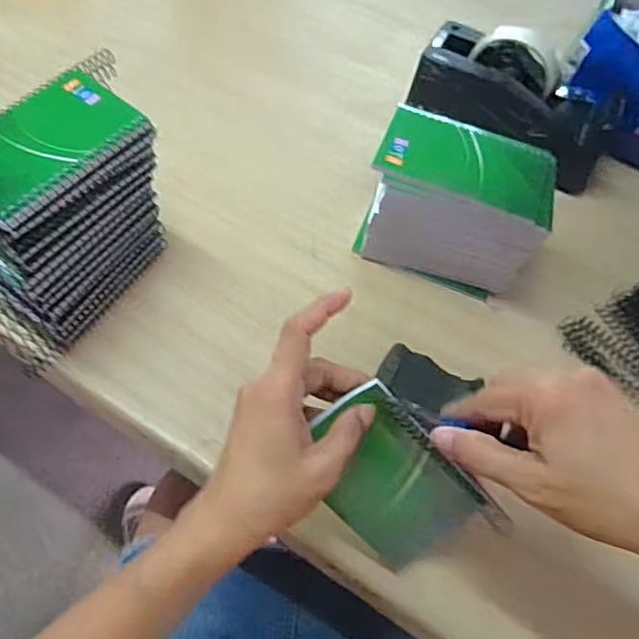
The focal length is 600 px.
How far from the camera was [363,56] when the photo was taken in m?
0.739

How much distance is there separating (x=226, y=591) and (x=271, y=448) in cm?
37.8

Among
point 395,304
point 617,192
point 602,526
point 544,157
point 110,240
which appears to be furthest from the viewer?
point 617,192

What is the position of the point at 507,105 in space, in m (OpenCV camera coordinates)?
(0.191, -0.224, 0.632)

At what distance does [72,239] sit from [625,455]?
359 mm

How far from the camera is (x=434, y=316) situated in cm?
57.8

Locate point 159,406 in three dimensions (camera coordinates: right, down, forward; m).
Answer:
(-0.133, 0.070, 0.486)

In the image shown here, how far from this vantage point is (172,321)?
0.522 metres

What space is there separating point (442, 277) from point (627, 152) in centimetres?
26.4

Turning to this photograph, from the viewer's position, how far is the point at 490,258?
0.538 m

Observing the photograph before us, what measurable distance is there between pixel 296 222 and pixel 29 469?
1.113m

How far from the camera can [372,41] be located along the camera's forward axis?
2.461 feet

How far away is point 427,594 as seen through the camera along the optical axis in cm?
45.7

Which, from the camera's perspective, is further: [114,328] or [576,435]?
[114,328]

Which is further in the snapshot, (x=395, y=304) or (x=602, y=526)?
(x=395, y=304)

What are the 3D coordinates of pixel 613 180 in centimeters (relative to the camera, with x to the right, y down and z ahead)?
(32.5, -16.1, 71.0)

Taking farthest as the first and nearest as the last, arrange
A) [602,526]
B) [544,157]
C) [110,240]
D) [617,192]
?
[617,192], [544,157], [110,240], [602,526]

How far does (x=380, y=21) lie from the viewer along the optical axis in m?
0.769

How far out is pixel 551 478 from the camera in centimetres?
30.1

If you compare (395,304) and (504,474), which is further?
(395,304)

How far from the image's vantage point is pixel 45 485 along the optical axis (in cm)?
136.3

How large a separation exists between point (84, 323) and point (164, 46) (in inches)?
17.09

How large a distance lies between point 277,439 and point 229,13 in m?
0.678
